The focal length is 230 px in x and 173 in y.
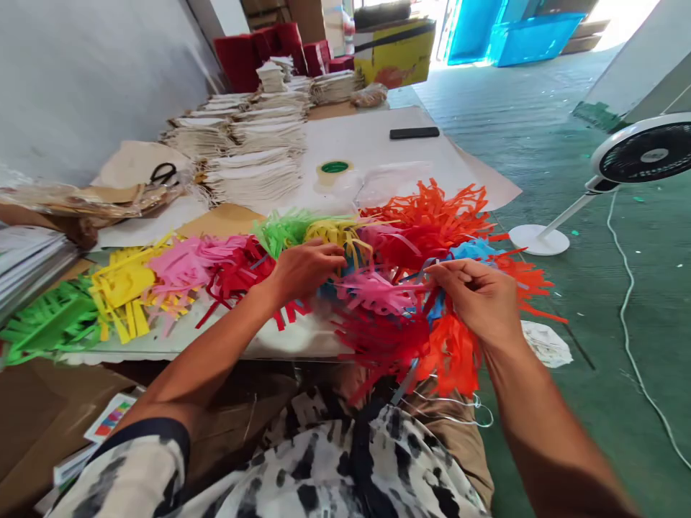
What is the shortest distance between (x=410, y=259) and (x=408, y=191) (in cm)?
29.9

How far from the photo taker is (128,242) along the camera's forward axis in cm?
56.2

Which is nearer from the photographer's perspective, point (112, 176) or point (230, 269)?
point (230, 269)

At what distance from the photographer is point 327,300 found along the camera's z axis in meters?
0.41

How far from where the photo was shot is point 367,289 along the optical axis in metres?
0.35

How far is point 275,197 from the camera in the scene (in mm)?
601

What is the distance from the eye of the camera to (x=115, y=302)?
435 millimetres

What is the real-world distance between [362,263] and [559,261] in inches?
63.06

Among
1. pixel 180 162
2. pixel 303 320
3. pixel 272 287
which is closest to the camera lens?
pixel 272 287

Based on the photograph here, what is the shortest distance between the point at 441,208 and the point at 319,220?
0.29 meters

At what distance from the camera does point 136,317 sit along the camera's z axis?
16.89 inches

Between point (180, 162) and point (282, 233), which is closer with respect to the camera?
point (282, 233)

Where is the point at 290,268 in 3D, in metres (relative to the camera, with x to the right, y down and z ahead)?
(-0.078, 0.017, 0.312)

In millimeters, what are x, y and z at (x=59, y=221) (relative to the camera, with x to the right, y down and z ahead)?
(-774, -135, 562)

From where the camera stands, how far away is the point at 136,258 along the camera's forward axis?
1.579 ft

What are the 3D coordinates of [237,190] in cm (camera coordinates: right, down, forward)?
(-27.7, -23.1, 55.8)

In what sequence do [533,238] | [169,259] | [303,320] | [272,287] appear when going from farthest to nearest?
[533,238], [169,259], [303,320], [272,287]

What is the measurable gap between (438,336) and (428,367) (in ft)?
0.20

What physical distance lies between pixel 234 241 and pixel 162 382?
33.6 centimetres

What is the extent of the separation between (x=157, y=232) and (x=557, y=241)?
1.97 m

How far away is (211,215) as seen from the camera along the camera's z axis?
24.29 inches

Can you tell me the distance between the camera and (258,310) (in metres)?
0.29

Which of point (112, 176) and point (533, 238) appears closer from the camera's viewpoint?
point (112, 176)
